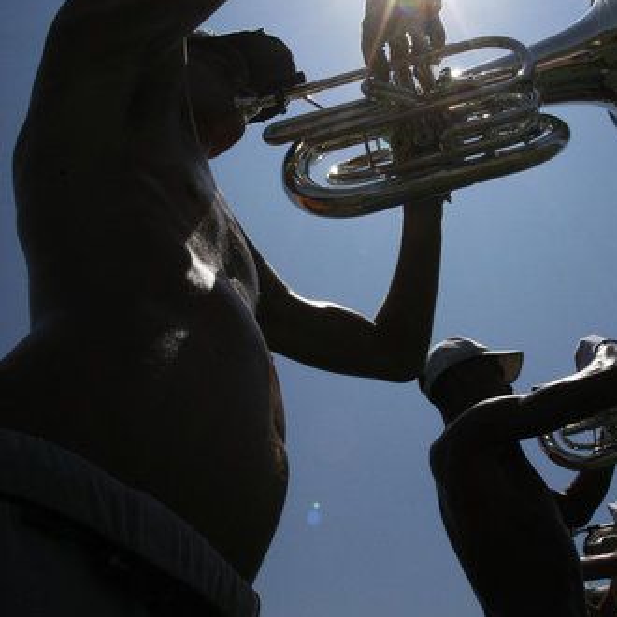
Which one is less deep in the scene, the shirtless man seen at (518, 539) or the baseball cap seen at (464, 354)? The shirtless man is closest.
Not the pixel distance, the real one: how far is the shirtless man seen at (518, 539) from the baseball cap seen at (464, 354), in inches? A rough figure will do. 26 in
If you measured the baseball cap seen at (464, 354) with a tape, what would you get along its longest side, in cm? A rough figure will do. I make the baseball cap seen at (464, 354) about 27 cm.
